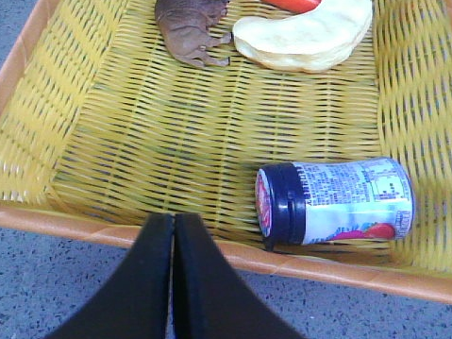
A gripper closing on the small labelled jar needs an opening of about 43 millimeters.
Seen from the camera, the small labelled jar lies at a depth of 255 millimeters.
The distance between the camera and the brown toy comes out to 366 millimeters.
